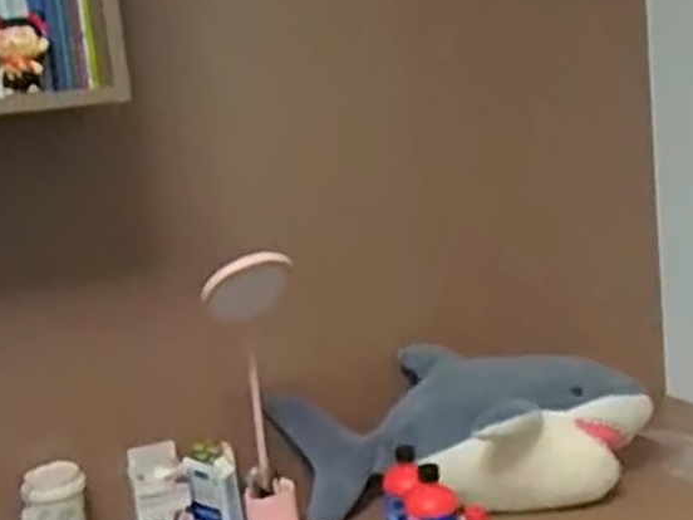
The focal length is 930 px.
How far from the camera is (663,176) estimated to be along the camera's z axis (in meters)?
1.863

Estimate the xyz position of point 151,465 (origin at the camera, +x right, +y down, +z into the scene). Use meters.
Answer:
(-0.292, 0.307, 1.384)

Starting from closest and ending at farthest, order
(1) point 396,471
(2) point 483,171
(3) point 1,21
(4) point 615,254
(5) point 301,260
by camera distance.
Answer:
(3) point 1,21, (1) point 396,471, (5) point 301,260, (2) point 483,171, (4) point 615,254

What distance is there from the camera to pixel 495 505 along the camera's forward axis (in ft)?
4.592

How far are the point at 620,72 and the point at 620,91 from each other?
36mm

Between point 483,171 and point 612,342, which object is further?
point 612,342

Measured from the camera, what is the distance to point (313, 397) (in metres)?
1.470

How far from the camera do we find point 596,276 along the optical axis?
1.799 m

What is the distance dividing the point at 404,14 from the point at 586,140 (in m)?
0.481

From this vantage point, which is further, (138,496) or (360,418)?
(360,418)

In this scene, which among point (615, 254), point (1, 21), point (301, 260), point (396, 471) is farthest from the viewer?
point (615, 254)

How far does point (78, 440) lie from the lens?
1600 mm

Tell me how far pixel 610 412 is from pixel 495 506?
8.89 inches

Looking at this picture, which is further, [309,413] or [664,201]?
[664,201]

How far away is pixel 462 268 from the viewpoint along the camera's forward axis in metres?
1.621

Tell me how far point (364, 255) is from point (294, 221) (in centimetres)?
14.1

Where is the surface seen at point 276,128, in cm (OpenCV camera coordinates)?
(-10.4, -19.5, 138.0)

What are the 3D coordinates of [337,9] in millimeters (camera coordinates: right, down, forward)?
(-14, -380, 1410)

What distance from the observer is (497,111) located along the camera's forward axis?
5.414ft

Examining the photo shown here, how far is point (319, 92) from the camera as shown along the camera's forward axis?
1.410m

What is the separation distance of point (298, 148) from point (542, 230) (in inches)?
21.70

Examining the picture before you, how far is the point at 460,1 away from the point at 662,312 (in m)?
0.764

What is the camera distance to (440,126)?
5.176 ft
